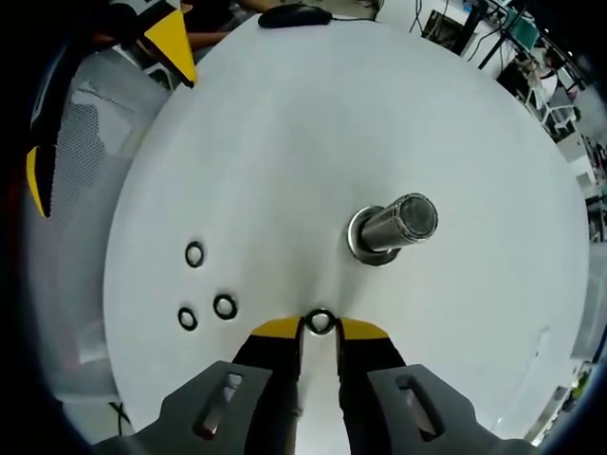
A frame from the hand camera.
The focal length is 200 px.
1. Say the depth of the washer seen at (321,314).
Its depth is about 12.0 centimeters.
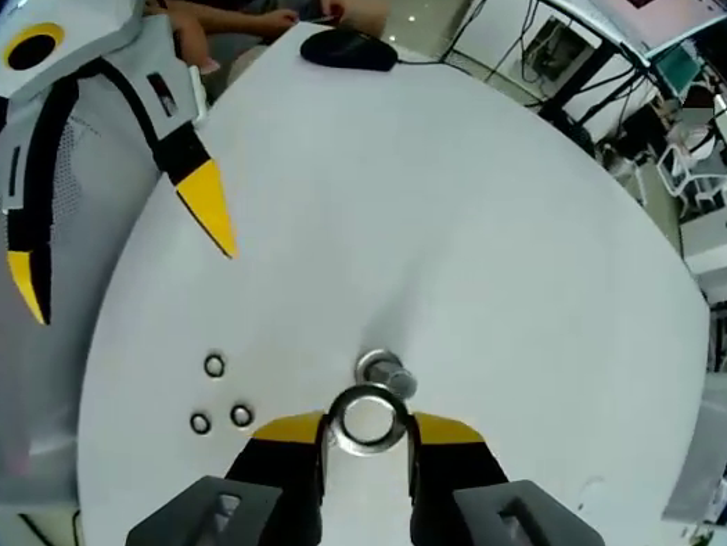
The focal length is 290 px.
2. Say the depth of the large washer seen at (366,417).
Its depth is about 20.5 centimeters.
